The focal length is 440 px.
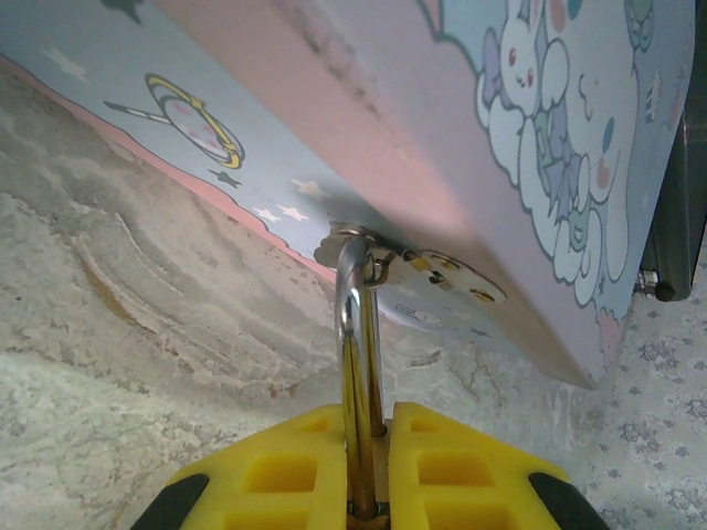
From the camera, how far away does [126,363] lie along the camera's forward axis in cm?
9.8

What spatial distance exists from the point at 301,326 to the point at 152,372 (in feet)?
0.15

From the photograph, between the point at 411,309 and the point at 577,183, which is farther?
the point at 411,309

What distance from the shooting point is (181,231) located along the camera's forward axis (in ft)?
0.34

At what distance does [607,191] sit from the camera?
0.10 meters

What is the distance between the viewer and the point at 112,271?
3.66 inches

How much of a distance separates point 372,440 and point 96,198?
73 mm

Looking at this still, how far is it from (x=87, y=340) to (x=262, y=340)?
0.05m

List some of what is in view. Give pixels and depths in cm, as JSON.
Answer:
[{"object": "pastel tin", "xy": [530, 133], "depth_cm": 6.5}]

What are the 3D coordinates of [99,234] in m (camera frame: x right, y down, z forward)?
(-0.054, -0.007, 0.090)

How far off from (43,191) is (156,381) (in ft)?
0.16

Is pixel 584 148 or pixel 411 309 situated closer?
pixel 584 148

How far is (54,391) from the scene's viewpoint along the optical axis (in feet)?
0.29

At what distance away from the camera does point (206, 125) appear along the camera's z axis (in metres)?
0.06

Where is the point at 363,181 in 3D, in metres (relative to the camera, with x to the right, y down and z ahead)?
(0.001, -0.012, 0.060)

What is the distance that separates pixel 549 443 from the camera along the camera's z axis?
1.211ft

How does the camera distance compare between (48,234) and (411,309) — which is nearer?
(48,234)

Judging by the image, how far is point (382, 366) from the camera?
6.73 inches
